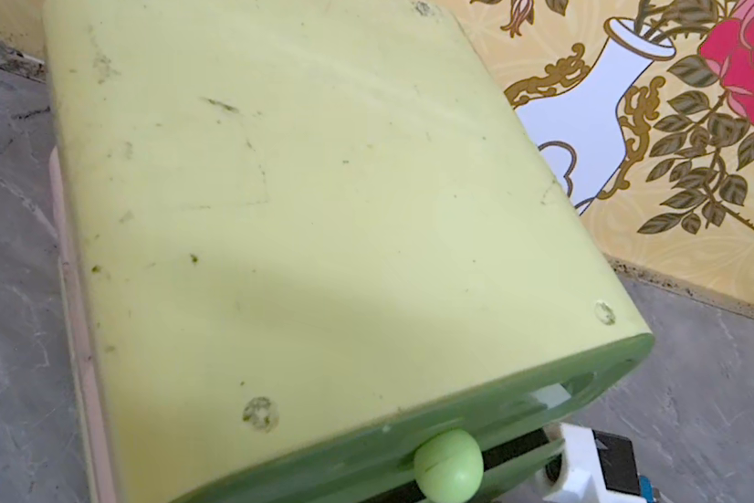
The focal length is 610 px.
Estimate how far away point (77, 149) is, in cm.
19.2
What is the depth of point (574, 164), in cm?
57.4
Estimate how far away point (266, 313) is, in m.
0.174
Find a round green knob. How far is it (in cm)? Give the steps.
Pixel: (450, 459)
Opposite edges: (418, 485), (481, 453)
Size in the image = sqrt((481 - 418)^2 + (485 - 453)^2) = 71 px
Physical size ≈ 2.2 cm
Depth = focal length * physical size / size in the image = 610 * 2.2 / 71 = 18.9 cm
